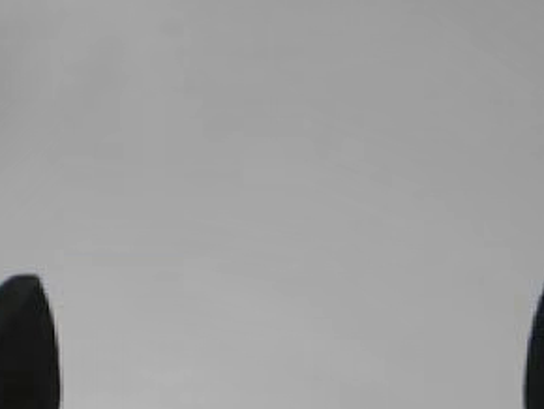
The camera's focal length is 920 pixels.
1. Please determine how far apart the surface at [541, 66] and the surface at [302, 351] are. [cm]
Close to 18.6 cm.
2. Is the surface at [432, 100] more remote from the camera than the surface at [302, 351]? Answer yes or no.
yes
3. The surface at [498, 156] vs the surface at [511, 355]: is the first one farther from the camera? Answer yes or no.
yes
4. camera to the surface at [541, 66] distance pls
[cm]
The surface at [541, 66] sits about 43.1 cm away.
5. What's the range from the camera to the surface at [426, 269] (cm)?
I'd say 36.8 cm.
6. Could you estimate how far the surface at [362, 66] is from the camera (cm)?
I'd estimate 43.5 cm.
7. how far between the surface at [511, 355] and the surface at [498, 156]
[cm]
It's about 9.5 cm.
